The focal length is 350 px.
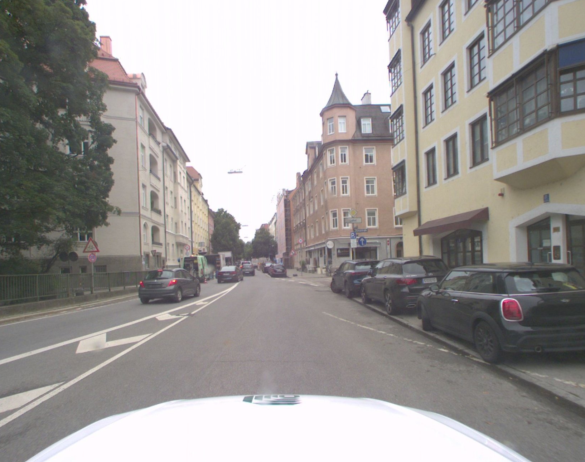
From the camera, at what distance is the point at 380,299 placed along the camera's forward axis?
38.8ft

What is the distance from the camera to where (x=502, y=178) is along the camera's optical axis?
41.3ft

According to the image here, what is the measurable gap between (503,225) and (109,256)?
97.1ft

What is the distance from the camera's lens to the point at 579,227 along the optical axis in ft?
37.8

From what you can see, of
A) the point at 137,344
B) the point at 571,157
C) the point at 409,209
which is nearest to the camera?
the point at 137,344

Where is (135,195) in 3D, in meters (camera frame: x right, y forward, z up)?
(-14.82, 31.87, 3.24)

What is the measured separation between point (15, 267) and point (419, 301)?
2207 cm

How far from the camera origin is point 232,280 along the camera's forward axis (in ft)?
95.0

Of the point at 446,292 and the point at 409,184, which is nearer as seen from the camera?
the point at 446,292

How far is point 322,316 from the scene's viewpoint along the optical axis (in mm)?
9976

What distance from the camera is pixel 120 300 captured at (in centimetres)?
1650

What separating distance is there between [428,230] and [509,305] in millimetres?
12952

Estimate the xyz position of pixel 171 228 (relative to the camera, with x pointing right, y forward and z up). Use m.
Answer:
(-16.30, 45.52, 0.29)

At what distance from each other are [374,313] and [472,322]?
199 inches

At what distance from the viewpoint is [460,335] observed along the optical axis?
6158 mm

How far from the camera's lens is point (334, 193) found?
42.2 m

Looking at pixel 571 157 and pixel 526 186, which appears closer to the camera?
pixel 571 157

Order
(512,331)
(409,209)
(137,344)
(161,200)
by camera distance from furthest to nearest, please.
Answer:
1. (161,200)
2. (409,209)
3. (137,344)
4. (512,331)

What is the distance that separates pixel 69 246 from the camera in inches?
839

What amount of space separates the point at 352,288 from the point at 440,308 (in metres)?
8.09

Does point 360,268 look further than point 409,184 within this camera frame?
No

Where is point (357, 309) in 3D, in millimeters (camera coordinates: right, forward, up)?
(2080, 11441, -2569)

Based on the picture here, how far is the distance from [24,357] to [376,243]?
34933mm
